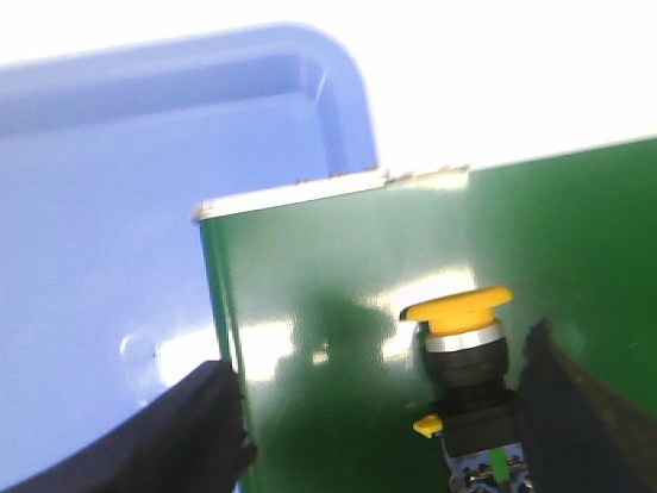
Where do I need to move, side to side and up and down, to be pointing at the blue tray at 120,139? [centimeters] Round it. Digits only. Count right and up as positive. [-13, +3]
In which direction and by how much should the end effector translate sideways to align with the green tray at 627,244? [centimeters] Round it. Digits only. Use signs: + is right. +10
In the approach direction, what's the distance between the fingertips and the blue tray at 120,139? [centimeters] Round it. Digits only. 20
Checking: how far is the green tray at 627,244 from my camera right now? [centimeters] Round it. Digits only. 23
